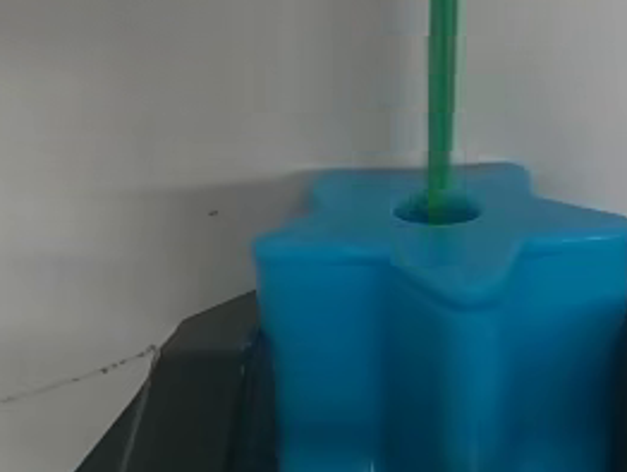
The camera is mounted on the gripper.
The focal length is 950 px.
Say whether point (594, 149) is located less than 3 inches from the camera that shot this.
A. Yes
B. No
B

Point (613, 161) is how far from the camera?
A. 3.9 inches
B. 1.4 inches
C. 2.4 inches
A

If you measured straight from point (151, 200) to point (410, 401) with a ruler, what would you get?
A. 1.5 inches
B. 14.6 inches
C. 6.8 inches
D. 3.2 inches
A

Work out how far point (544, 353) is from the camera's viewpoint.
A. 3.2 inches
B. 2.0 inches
A

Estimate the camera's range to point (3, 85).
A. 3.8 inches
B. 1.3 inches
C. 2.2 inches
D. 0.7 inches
A

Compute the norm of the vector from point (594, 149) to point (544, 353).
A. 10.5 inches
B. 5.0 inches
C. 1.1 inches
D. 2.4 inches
C

